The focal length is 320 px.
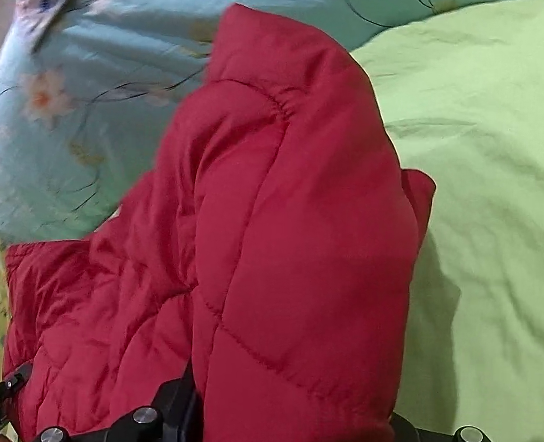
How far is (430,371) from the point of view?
0.138 meters

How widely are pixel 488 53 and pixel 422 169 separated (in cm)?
13.4

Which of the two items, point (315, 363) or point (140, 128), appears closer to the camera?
point (315, 363)

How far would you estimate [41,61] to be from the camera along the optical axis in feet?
0.965

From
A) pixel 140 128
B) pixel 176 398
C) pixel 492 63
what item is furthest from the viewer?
pixel 140 128

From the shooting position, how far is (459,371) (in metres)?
0.128

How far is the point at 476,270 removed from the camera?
14.7 centimetres

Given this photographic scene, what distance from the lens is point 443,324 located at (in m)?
0.146

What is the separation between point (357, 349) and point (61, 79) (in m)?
0.436

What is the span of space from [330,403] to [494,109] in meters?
0.218

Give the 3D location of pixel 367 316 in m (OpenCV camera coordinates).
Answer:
(0.024, 0.023, 0.074)

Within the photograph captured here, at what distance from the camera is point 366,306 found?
0.076 m

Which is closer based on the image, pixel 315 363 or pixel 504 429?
pixel 315 363

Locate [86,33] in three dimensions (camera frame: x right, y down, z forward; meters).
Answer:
(-0.209, -0.231, 0.281)

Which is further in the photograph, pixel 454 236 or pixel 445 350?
pixel 454 236

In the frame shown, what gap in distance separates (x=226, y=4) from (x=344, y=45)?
0.405ft

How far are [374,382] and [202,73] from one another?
1.140ft

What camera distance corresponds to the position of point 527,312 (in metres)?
0.116

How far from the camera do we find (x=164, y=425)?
0.069 metres

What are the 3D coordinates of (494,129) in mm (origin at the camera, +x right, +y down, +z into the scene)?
(146, -67, 170)

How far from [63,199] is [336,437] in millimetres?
578

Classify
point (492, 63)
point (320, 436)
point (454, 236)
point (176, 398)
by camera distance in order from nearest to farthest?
point (320, 436), point (176, 398), point (454, 236), point (492, 63)

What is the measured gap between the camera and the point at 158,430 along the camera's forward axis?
6.6 centimetres
